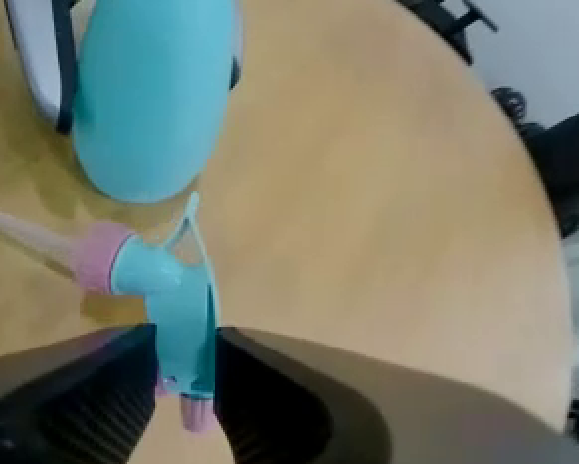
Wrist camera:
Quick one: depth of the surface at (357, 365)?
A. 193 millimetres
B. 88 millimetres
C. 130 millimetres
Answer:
B
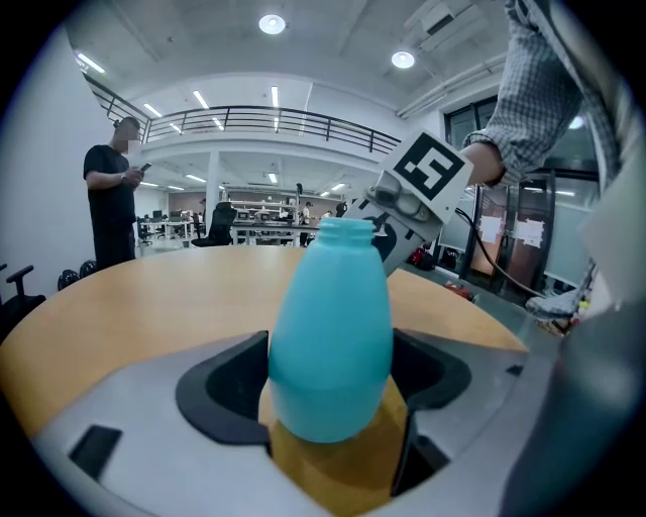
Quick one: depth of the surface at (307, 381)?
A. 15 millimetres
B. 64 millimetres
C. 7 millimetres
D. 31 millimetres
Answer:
B
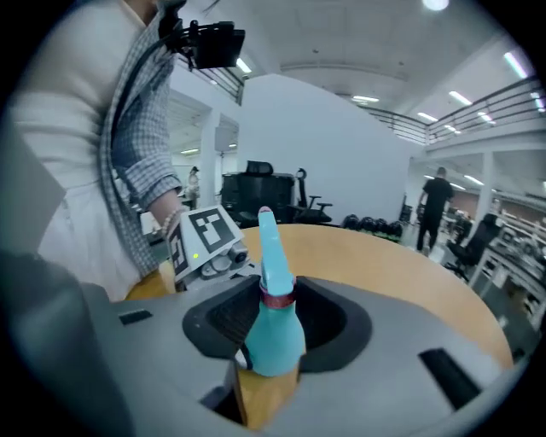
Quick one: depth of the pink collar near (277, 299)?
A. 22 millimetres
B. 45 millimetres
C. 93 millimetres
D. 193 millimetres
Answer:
C
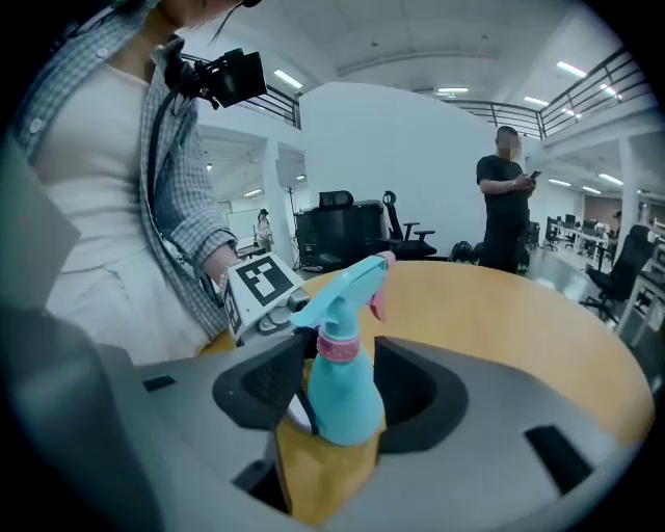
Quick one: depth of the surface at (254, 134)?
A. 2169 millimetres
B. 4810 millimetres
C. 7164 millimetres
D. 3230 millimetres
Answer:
A
